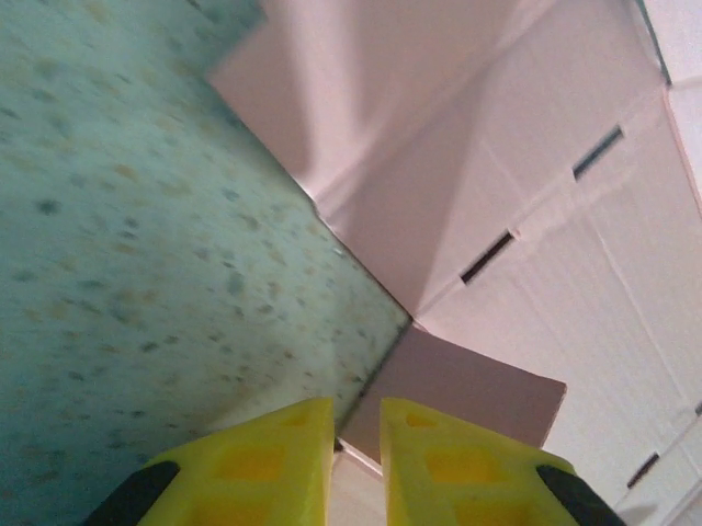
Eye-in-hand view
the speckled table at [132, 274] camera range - 8.8 cm
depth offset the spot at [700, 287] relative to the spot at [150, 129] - 8.1 cm
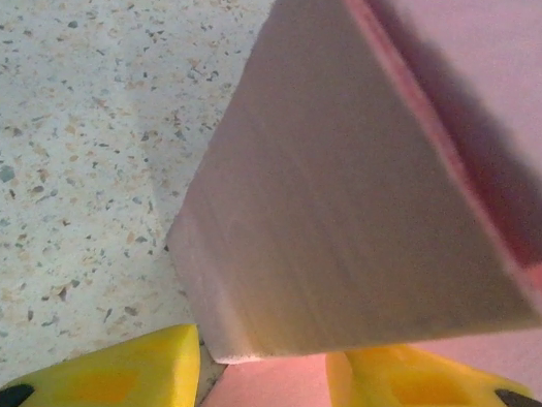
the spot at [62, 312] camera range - 10.6 cm
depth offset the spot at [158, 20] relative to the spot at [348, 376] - 8.4 cm
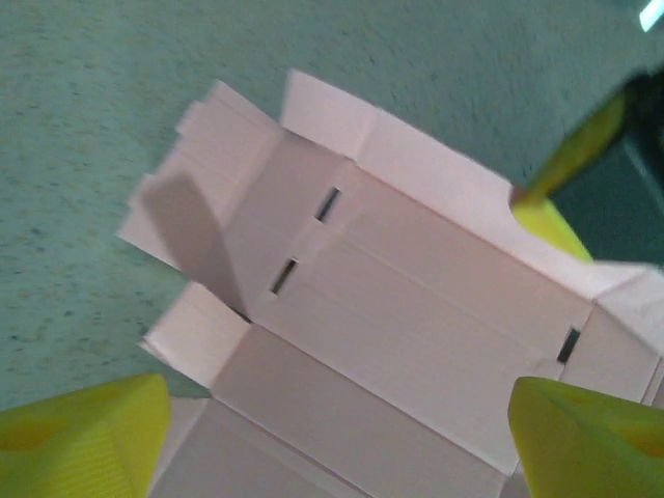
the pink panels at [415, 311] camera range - 20.8 cm
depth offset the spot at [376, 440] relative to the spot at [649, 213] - 6.1 cm
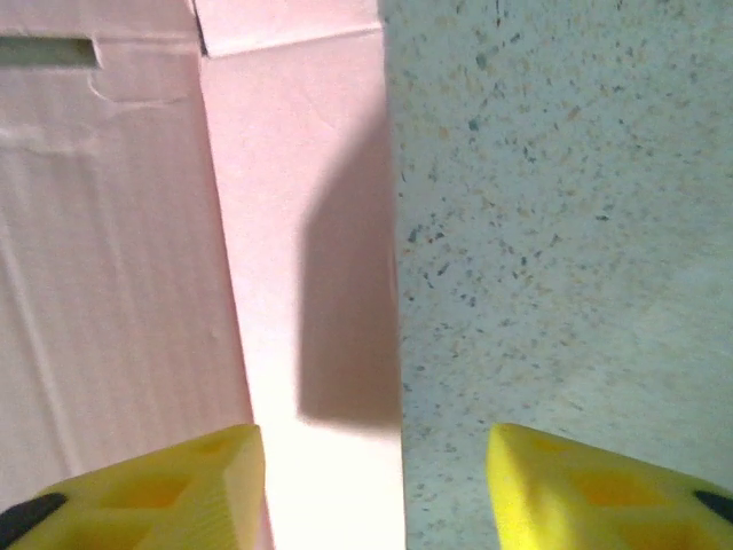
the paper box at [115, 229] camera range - 9.3 cm
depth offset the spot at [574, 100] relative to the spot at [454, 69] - 2.5 cm
